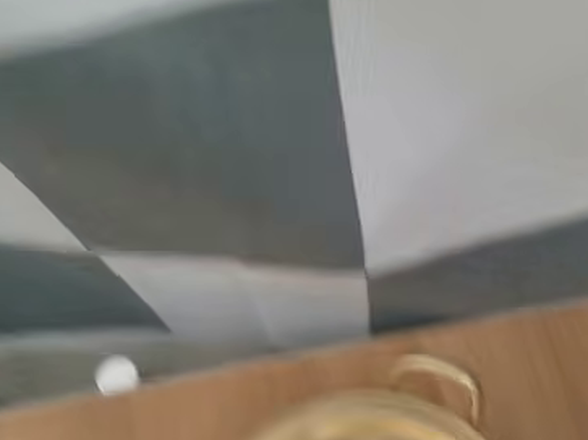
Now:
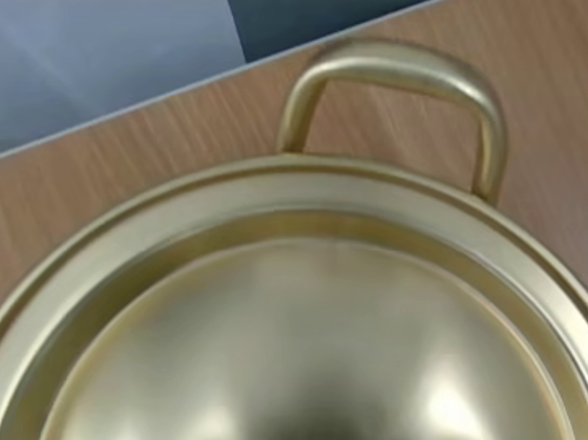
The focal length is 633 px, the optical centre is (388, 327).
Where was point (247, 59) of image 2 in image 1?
[372, 337]
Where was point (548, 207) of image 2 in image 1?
out of view
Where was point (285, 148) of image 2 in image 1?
[389, 387]
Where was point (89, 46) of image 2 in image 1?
[295, 321]
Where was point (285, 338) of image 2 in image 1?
out of view
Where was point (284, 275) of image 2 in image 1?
out of view
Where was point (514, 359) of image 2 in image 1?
out of view
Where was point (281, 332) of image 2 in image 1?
out of view
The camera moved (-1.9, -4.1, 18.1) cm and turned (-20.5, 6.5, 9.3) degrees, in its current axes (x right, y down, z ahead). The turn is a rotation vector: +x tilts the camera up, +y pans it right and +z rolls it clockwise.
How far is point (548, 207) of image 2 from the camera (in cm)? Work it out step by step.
In image 1: out of view, so can't triangulate
Estimated depth ≈ 22.9 cm
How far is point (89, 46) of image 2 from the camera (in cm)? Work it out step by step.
In image 1: (295, 321)
Lens distortion: small
Without the rotation = (295, 321) rotated by (20.5, -6.5, -9.3) degrees = (191, 105)
Parallax in x = 191 − 89 = 102 px
Pixels from centre = 191 − 388 = -197 px
Depth = (focal length × move right − pixels from centre × move ahead) ÷ parallax = (633 × (-1.9) − (-197) × 18.1) ÷ 102 = (-1202.7 − (-3565.7)) ÷ 102 = 2363 ÷ 102 = 23.2 cm
